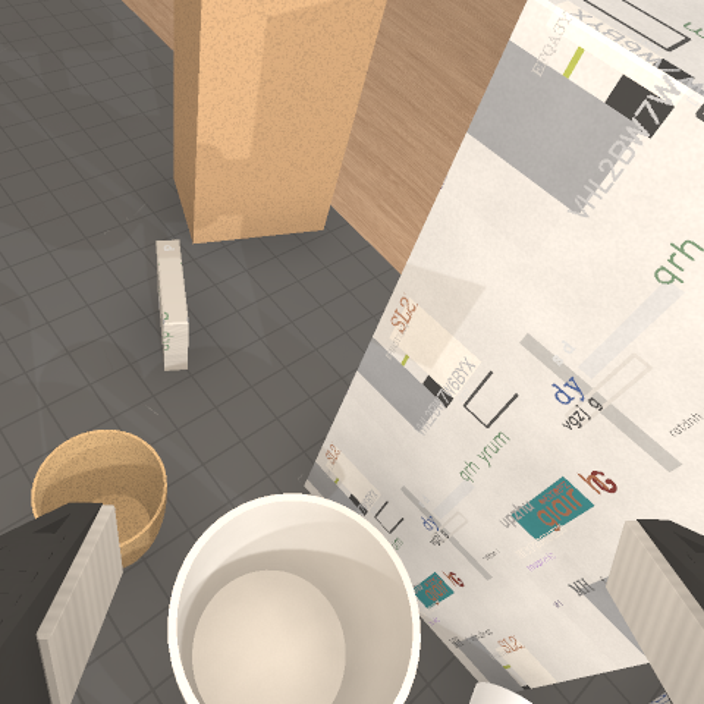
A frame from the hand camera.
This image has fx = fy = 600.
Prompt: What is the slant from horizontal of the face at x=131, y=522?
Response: approx. 0 deg

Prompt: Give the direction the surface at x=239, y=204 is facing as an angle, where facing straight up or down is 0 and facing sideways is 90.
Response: approx. 90 deg

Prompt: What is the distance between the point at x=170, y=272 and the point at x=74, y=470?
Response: approx. 4.4 inches

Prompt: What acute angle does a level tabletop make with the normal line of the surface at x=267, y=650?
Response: approx. 90 deg

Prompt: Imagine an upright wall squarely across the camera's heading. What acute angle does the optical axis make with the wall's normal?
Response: approx. 53 deg

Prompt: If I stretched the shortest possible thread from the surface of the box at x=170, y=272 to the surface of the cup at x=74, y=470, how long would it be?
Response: approx. 2.6 inches

